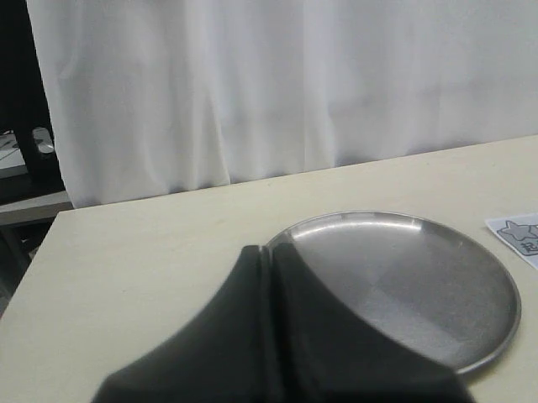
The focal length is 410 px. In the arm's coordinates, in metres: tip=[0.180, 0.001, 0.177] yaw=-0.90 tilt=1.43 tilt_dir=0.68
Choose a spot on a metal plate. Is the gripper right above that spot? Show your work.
Metal plate: at (471, 337)
Going straight down, the gripper lands: below the image
Offset right in the image ≈ 0.160 m
Offset up in the image ≈ 0.156 m
Image right, in the arm's axes = (cos(yaw), sin(yaw)) = (cos(-0.90), sin(-0.90)) = (0.622, -0.783)
Image up, in the arm's axes = (-sin(yaw), cos(yaw)) = (0.783, 0.622)
Move = offset right · image right + offset up · image up = 0.160 · (0.622, -0.783) + 0.156 · (0.783, 0.622) = (0.222, -0.028) m
Target = tip + move = (0.180, 0.001) + (0.222, -0.028) = (0.402, -0.027) m
Length of the move = √(0.222² + (-0.028)²) = 0.224 m
Lined up (within 0.02 m)? 0.224 ≥ 0.02, so no
